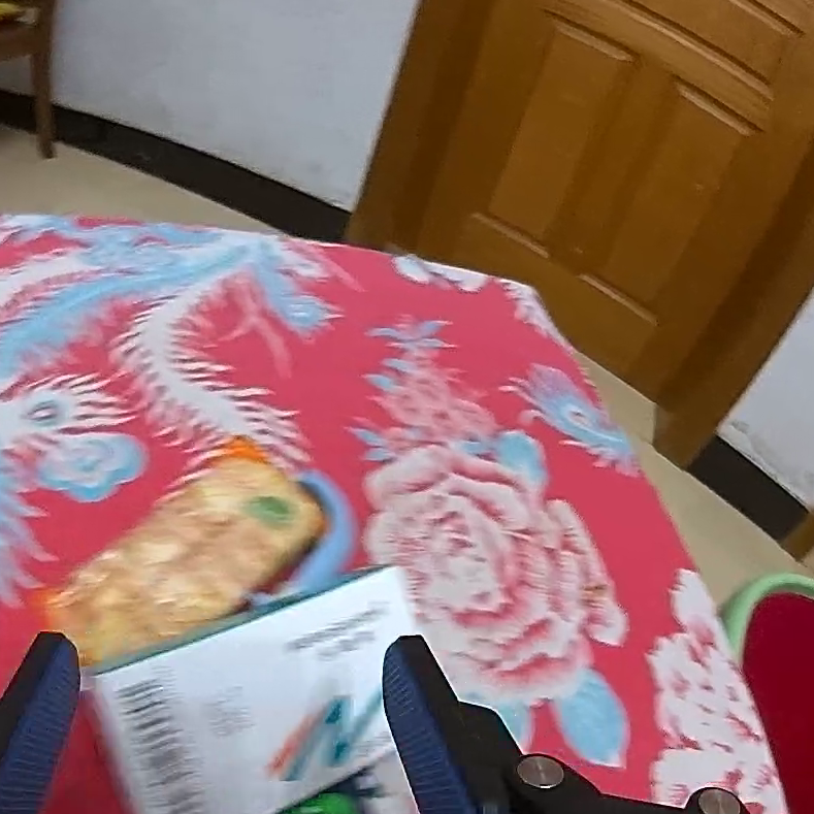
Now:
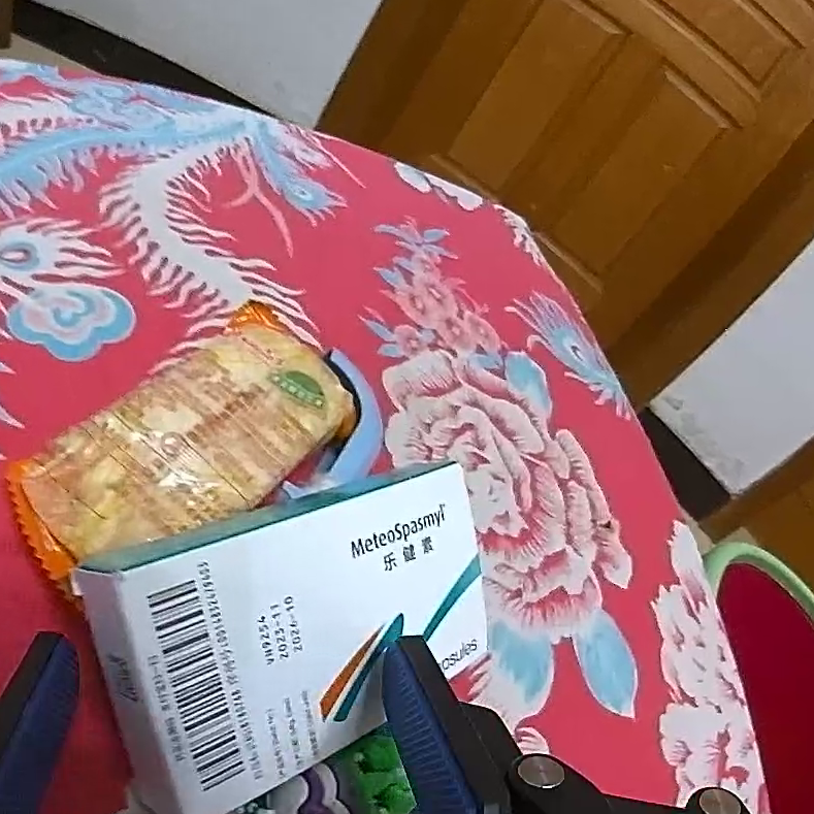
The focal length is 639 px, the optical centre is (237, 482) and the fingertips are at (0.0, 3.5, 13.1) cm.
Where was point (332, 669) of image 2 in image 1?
[279, 740]
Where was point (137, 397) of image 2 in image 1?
[135, 533]
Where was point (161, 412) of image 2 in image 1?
[152, 544]
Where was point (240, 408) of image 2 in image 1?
[219, 534]
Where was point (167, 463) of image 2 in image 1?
[158, 586]
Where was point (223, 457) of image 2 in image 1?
[202, 578]
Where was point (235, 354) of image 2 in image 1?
[218, 487]
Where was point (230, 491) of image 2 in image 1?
[209, 604]
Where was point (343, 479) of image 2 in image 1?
[306, 585]
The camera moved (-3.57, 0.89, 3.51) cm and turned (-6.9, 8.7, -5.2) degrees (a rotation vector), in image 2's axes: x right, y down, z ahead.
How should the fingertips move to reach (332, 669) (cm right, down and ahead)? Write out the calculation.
In image 1: (279, 740)
Lens distortion: small
With the camera's turn undone = (279, 740) rotated by (6.9, -8.7, 5.2) degrees = (163, 653)
Disparity in x = 163 - 332 = -169 px
Pixels from centre = 163 - 237 = -74 px
Depth = (focal length * move right - pixels from centre * move ahead) / disparity = (639 * (-3.57) - (-74) * 3.51) / (-169) = (-2281.23 - (-259.74)) / (-169) = -2021.49 / (-169) = 12.0 cm
Right of the camera: about 1.9 cm
Down from the camera: about 3.7 cm
From the fingertips = (right, down, depth) - fingertips = (1.9, 3.7, 12.0) - (0.0, 3.5, 13.1) = (1.9, 0.2, -1.1) cm
Between the fingers? yes
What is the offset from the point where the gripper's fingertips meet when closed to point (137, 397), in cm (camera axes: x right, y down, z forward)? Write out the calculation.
In image 1: (135, 533)
Lens distortion: small
With the camera's turn undone = (135, 533) rotated by (6.9, -8.7, 5.2) degrees = (32, 442)
Disparity in x = 32 - 137 = -105 px
Pixels from centre = 32 - 237 = -205 px
Depth = (focal length * move right - pixels from centre * move ahead) / disparity = (639 * (-3.57) - (-205) * 3.51) / (-105) = (-2281.23 - (-719.55)) / (-105) = -1561.68 / (-105) = 14.9 cm
Right of the camera = (x - centre x) * depth / focal length = (137 - 237) * 14.9 / 639 = -2.3 cm
Down from the camera = (y - centre y) * depth / focal length = (397 - 482) * 14.9 / 639 = -2.0 cm
From the fingertips = (right, down, depth) - fingertips = (-2.3, -2.0, 14.9) - (0.0, 3.5, 13.1) = (-2.3, -5.5, 1.8) cm
Between the fingers? no
